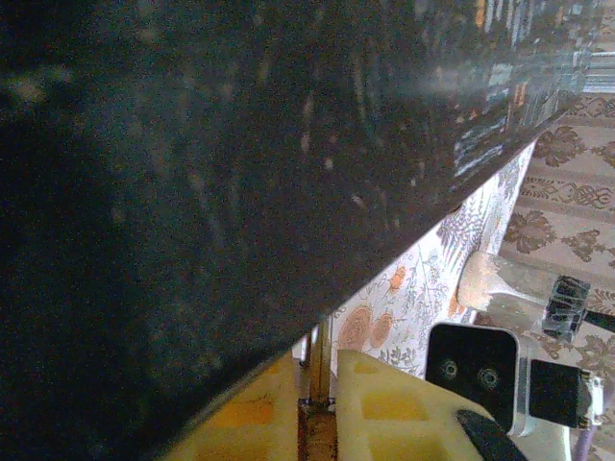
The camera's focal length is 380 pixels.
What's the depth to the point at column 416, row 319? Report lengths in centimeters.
32.4
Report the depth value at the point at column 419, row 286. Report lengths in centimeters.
30.7
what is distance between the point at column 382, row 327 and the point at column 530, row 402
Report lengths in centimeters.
12.6
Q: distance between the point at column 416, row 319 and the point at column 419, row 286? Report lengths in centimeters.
3.5
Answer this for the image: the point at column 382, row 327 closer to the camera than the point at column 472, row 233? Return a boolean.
True
